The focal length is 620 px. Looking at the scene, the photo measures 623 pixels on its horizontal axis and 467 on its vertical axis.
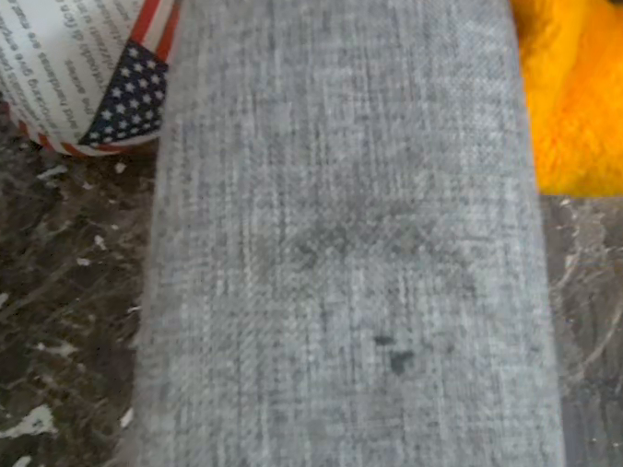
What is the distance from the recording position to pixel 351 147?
8.8 centimetres

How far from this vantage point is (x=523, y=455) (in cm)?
7.6

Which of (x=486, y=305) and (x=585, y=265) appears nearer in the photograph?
(x=486, y=305)

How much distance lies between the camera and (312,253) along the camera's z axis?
83mm

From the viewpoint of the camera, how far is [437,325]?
0.080m

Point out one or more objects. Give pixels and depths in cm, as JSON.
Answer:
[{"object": "grey fabric eyeglass case", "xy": [343, 316], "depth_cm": 8.0}]

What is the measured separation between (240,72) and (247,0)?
14mm

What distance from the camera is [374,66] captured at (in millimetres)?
94

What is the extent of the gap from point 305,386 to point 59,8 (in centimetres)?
14.2

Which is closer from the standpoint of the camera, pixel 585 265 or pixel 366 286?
pixel 366 286

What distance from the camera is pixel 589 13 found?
0.137 metres

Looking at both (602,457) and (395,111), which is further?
(602,457)

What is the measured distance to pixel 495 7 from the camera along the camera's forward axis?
4.07 inches

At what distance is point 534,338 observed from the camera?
0.270ft

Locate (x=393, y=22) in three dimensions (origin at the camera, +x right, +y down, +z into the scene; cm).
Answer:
(1.3, -3.1, 9.7)

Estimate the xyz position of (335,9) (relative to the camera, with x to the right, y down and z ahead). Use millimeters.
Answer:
(4, -33, 98)

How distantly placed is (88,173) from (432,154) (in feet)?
0.472

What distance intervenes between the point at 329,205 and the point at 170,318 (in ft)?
0.083
